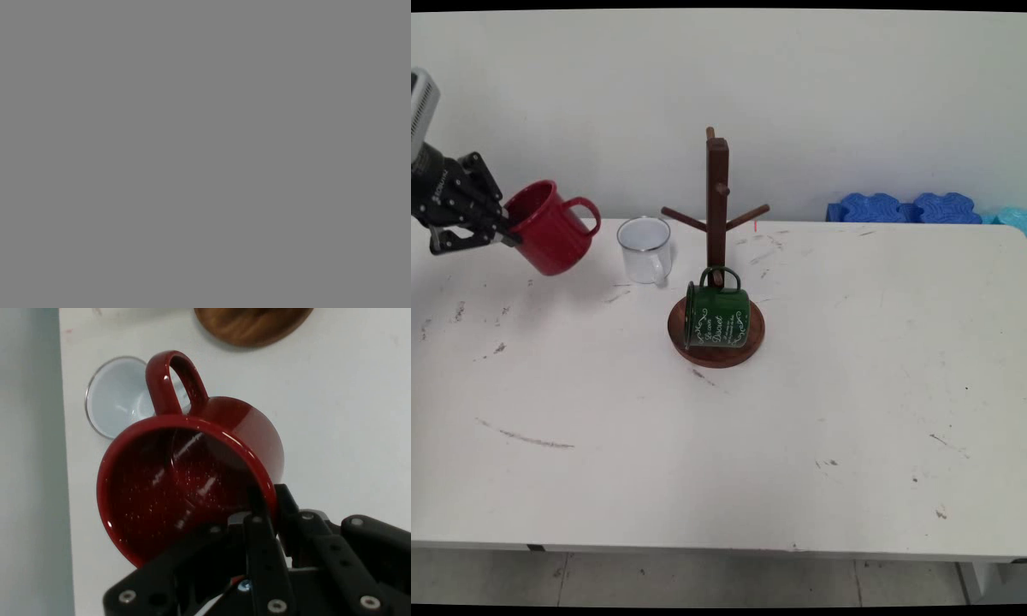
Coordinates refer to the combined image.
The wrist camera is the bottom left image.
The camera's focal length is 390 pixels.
i need the depth for the white mug seen at (119, 398) -> 0.414 metres
i need the depth for the red mug seen at (193, 481) -> 0.248 metres
i need the depth for the spot at (239, 360) -> 0.425 metres
i need the depth for the spot at (393, 364) -> 0.371 metres
